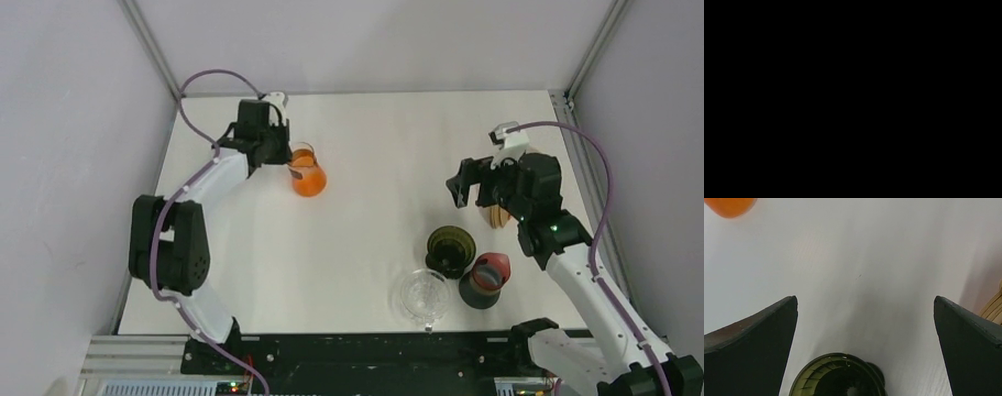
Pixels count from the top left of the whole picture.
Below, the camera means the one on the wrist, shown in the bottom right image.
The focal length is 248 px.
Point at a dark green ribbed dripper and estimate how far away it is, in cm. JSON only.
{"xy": [838, 392], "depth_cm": 31.5}
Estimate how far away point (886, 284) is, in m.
0.36
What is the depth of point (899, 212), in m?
0.39
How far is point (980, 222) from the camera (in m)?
0.36
